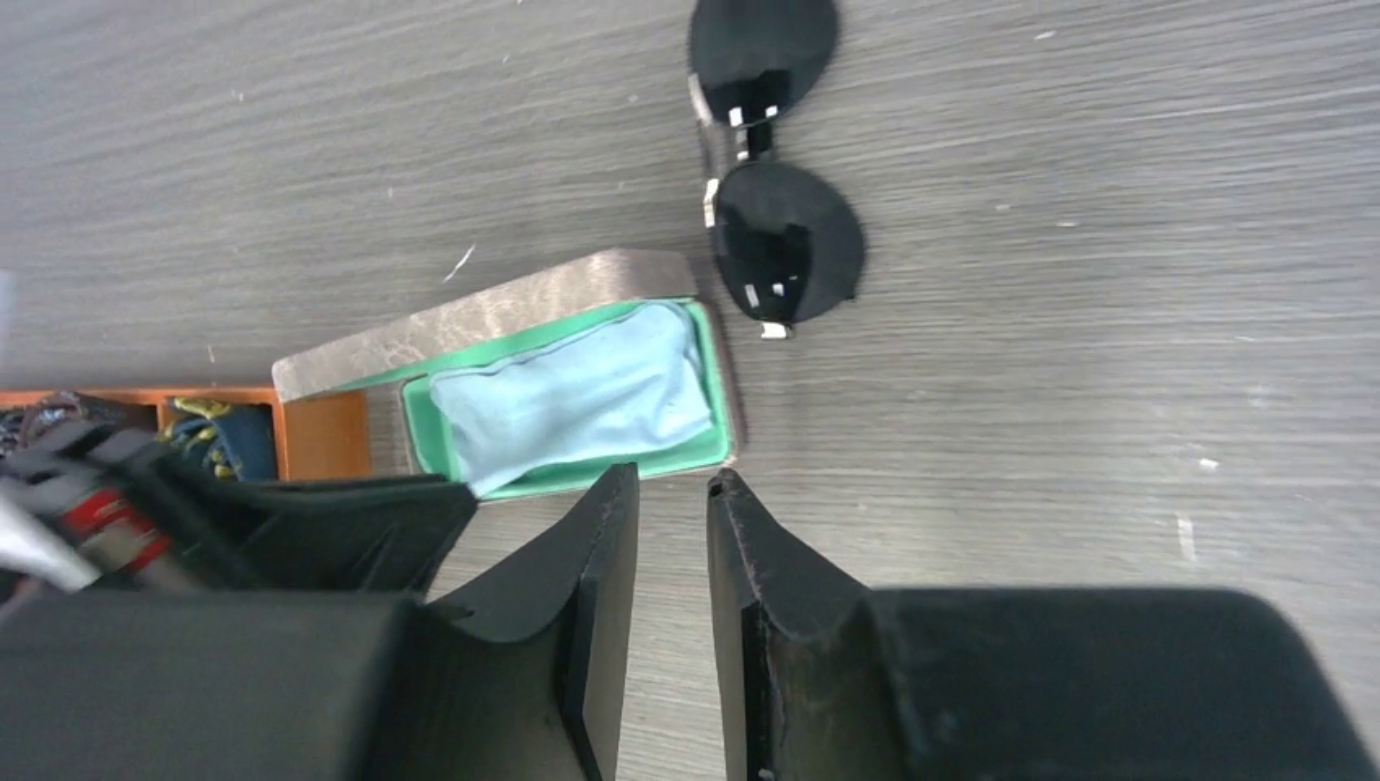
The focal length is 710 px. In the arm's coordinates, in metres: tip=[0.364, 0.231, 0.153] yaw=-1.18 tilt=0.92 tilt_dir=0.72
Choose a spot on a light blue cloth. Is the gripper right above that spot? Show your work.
Light blue cloth: pixel (596, 397)
Where the gripper would land: (810, 439)
Offset right in the picture ≈ -0.088 m
Offset up in the picture ≈ 0.017 m
Picture right, in the arm's axes = (cos(yaw), sin(yaw)) = (cos(-1.18), sin(-1.18)) = (0.381, -0.925)
Picture up, in the arm's axes = (-sin(yaw), cos(yaw)) = (0.925, 0.381)
Move = offset right × picture right + offset up × picture up = -0.088 × (0.381, -0.925) + 0.017 × (0.925, 0.381) = (-0.018, 0.088) m
Target = tip + move = (0.364, 0.231) + (-0.018, 0.088) = (0.346, 0.319) m
Length of the move = √((-0.018)² + 0.088²) = 0.090 m
Lined up (within 0.02 m)? 0.090 ≥ 0.02, so no
